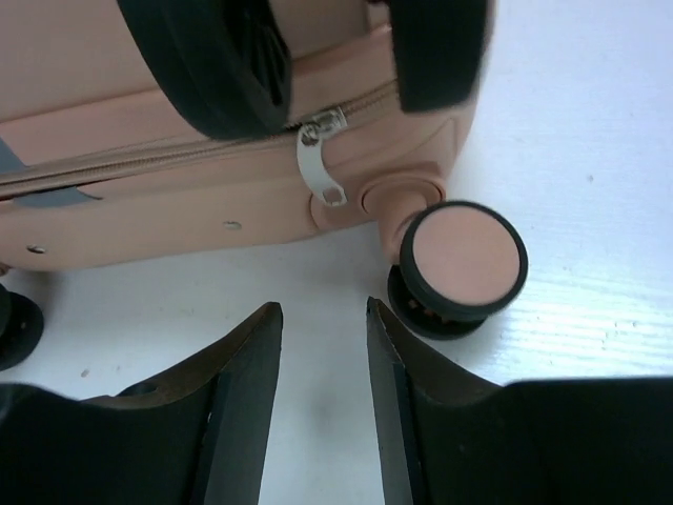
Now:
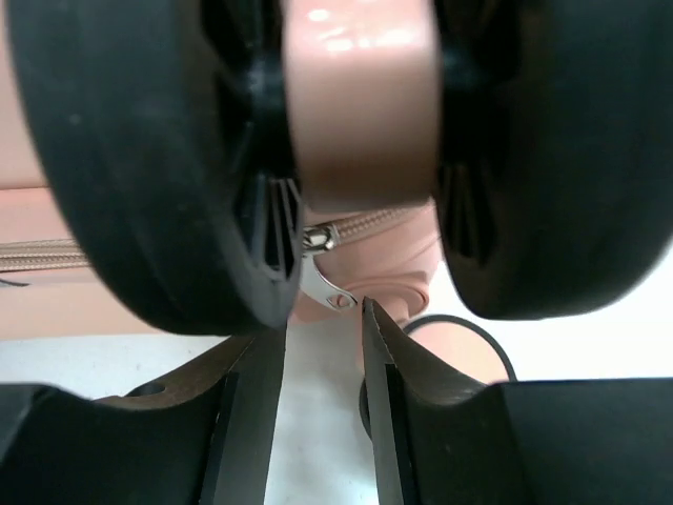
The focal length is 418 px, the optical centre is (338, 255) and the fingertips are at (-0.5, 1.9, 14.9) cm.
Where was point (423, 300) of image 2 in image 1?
[439, 193]
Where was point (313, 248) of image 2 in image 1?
[314, 141]
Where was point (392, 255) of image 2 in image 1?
[400, 141]
